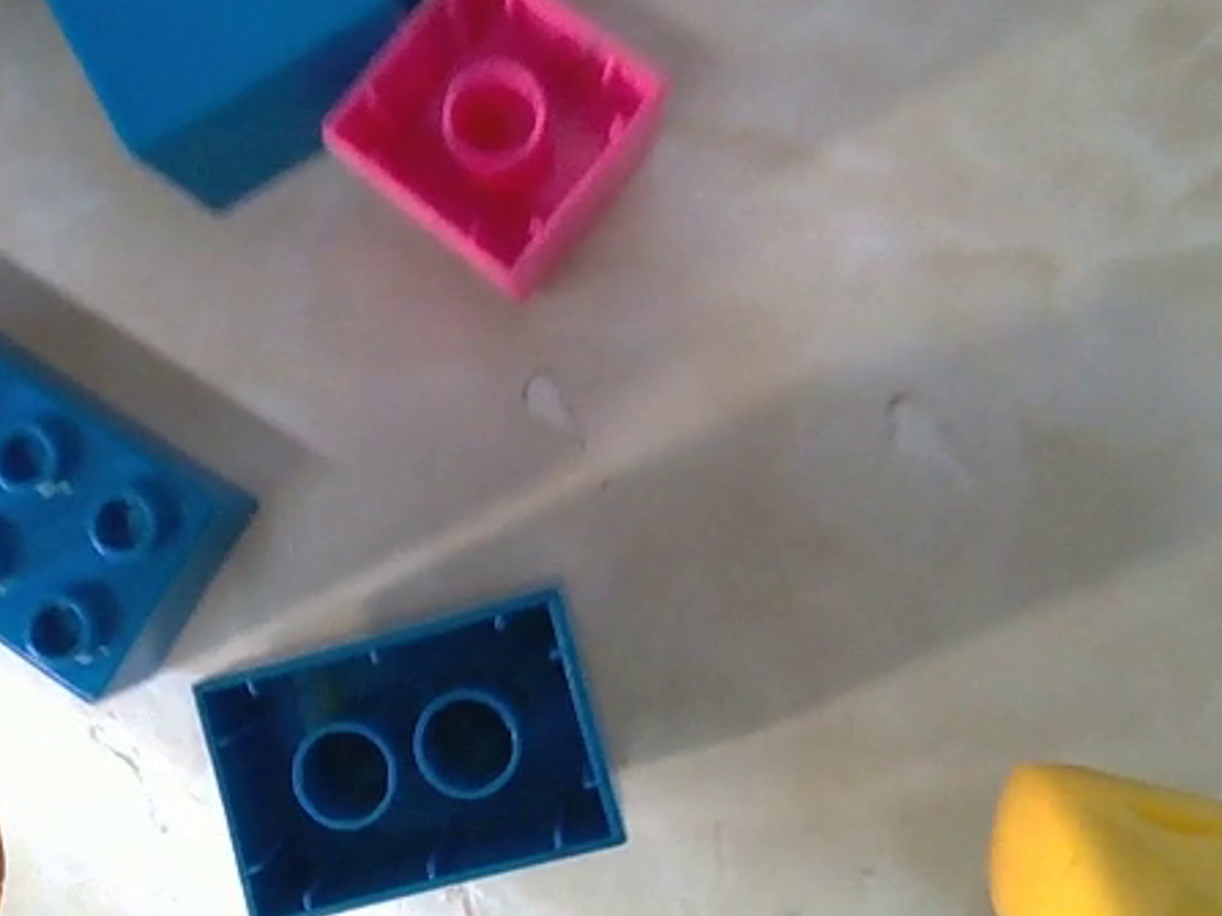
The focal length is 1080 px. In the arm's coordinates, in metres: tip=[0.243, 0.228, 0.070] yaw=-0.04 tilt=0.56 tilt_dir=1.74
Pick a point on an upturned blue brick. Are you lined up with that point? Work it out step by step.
Upturned blue brick: at (408, 756)
Going straight down, the gripper lands at: (539, 721)
Gap right in the picture ~ -0.017 m
Gap up in the picture ~ -0.004 m
Picture right, in the arm's axes = (cos(yaw), sin(yaw)) = (cos(-0.04), sin(-0.04)) = (0.999, -0.040)
Picture up, in the arm's axes = (-sin(yaw), cos(yaw)) = (0.040, 0.999)
Move = gap right * picture right + gap up * picture up = -0.017 * (0.999, -0.040) + (-0.004) * (0.040, 0.999) = (-0.017, -0.003) m
Target = tip + move = (0.243, 0.228) + (-0.017, -0.003) = (0.226, 0.225) m
Length of the move = sqrt((-0.017)**2 + (-0.003)**2) = 0.017 m
Lined up (within 0.02 m)? 0.017 < 0.02, so yes
